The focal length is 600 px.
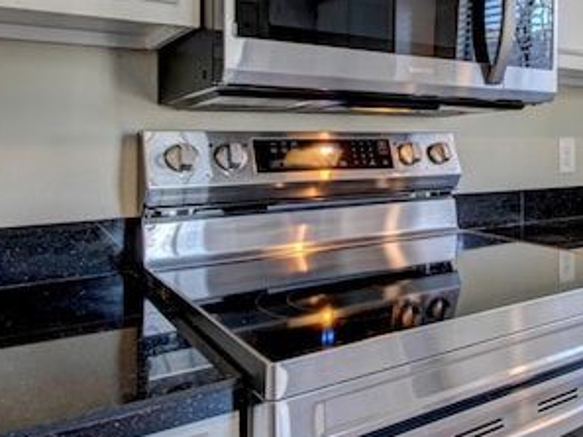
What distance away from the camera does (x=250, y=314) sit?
952mm

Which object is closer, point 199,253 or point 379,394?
point 379,394

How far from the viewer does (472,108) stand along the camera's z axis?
4.55 feet

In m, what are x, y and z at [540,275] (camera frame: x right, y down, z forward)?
(0.47, 0.11, 1.10)

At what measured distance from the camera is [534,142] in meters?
1.73

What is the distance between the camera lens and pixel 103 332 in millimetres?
966

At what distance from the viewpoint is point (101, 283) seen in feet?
4.06

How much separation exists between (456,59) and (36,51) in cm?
78

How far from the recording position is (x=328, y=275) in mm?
1181

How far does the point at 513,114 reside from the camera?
5.50ft

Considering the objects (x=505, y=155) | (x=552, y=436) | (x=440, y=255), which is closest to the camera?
(x=552, y=436)

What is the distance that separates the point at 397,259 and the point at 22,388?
74cm

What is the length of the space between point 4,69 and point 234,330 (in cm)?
69

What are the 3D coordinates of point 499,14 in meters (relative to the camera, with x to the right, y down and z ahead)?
(0.41, -0.40, 1.10)

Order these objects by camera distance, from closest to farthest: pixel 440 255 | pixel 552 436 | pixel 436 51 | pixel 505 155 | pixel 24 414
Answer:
pixel 24 414 → pixel 552 436 → pixel 436 51 → pixel 440 255 → pixel 505 155

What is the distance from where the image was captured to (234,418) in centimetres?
78

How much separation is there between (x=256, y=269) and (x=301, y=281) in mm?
122

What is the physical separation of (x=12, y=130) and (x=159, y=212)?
29 centimetres

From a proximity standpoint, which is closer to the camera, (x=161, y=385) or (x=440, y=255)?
(x=161, y=385)

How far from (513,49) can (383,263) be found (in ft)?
1.72

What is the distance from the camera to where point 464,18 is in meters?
1.12

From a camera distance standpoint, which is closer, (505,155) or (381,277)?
(381,277)

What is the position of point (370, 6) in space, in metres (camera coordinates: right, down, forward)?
(0.14, -0.38, 1.05)
